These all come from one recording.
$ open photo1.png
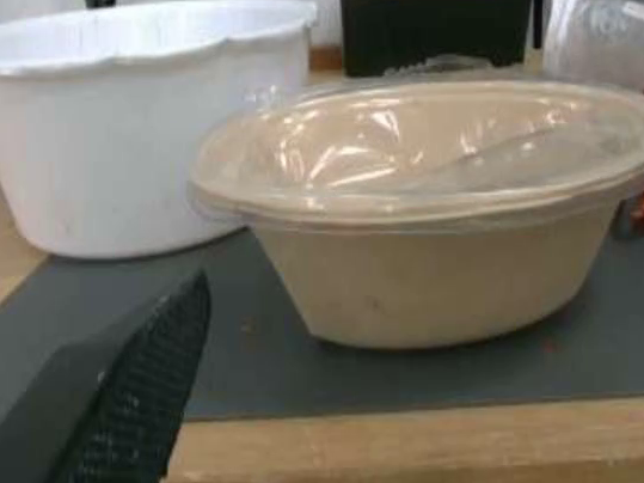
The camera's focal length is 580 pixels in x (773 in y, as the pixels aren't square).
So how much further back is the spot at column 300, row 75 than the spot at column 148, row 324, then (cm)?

approx. 26.8 cm

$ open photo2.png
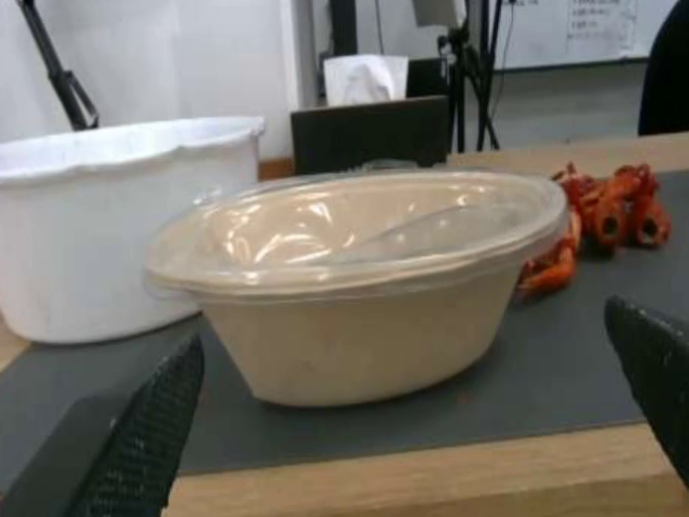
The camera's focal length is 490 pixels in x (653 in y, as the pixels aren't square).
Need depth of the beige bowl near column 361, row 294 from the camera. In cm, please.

approx. 17.2 cm

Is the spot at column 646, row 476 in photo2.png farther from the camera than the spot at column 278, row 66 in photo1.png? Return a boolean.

false

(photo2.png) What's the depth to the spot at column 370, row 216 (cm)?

approx. 29.9 cm

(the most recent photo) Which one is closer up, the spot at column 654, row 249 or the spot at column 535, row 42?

the spot at column 654, row 249

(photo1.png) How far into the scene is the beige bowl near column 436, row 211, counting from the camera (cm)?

approx. 18.1 cm

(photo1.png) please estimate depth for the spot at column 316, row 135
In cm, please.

approx. 29.5 cm

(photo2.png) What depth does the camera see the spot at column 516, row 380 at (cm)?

approx. 23.6 cm

